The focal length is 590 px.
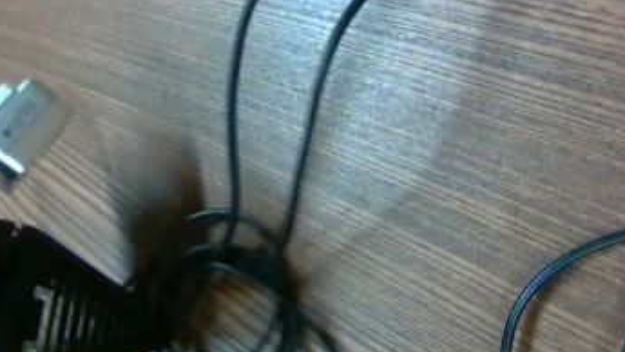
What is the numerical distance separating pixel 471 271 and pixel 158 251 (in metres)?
0.153

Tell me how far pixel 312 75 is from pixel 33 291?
0.140 m

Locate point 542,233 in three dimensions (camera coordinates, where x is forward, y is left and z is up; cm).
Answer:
(19.4, -7.3, -1.8)

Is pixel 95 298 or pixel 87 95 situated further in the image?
pixel 87 95

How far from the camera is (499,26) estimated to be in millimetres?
207

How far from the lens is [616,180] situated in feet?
0.605

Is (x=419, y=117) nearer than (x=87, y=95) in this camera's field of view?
Yes

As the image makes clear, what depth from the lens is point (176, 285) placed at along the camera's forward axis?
0.907 feet

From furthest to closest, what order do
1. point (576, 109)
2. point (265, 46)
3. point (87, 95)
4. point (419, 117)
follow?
point (87, 95)
point (265, 46)
point (419, 117)
point (576, 109)

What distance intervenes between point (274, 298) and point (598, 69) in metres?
0.145

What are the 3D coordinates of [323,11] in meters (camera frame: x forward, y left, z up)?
(0.245, -0.004, 0.067)

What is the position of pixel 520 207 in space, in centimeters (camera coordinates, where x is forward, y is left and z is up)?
(19.8, -6.8, -1.1)

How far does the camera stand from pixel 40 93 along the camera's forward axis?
0.244 meters

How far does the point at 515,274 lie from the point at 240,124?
0.431 feet

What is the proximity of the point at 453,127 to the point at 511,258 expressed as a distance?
0.049 m

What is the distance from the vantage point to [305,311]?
238 mm

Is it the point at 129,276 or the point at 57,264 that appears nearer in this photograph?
the point at 57,264

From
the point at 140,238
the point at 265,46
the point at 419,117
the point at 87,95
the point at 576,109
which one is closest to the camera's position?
the point at 576,109

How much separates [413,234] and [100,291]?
0.422 ft

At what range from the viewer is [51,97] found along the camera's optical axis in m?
0.248

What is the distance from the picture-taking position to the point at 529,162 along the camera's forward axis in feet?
0.649

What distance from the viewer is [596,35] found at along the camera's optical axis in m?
0.191

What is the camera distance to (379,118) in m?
0.228
